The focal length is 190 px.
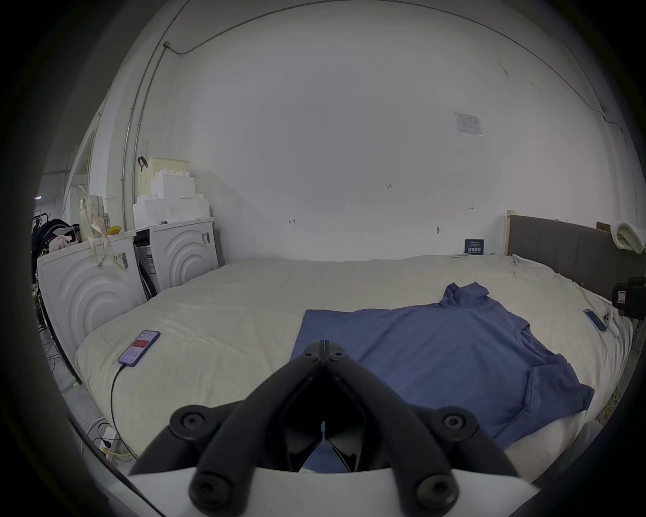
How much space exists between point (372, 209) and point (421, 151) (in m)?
0.522

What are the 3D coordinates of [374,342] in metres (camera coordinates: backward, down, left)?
(-0.400, 0.189, -0.116)

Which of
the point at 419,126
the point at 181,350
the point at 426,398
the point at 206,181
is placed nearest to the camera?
the point at 426,398

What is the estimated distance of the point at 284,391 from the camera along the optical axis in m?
0.062

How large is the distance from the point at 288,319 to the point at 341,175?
961mm

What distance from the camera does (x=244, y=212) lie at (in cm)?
131.2

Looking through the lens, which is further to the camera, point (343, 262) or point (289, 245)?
point (289, 245)

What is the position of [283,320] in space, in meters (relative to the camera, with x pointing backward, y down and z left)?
(-0.529, 0.178, 0.117)

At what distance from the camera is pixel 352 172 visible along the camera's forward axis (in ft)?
3.691

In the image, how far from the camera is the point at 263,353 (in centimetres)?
39.1

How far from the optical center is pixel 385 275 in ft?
2.799

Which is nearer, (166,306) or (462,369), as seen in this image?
(462,369)

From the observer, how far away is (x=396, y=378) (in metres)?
0.296

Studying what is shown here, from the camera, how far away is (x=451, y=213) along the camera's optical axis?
1.068 m

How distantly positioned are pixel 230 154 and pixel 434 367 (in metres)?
1.668

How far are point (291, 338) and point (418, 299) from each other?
43.5 cm

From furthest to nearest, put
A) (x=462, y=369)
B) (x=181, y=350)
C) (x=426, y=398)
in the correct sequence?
(x=181, y=350) → (x=462, y=369) → (x=426, y=398)

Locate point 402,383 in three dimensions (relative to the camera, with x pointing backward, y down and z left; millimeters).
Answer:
(-281, 228, -145)

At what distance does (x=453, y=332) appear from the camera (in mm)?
392

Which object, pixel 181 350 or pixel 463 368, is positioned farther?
pixel 181 350

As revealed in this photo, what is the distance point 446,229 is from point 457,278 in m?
0.531

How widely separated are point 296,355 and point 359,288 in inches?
16.04

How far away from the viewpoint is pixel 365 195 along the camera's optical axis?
1.147m
